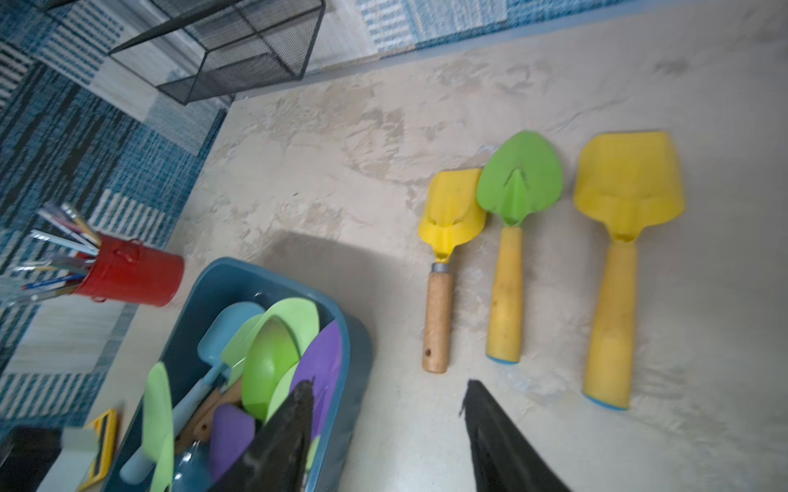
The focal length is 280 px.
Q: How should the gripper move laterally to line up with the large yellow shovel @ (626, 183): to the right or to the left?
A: right
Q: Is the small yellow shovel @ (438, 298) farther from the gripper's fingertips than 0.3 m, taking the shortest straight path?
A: no
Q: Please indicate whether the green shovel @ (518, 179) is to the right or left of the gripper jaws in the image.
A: right
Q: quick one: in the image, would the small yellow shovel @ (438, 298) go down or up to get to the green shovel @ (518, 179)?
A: up
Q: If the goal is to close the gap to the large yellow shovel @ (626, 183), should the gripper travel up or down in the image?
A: up
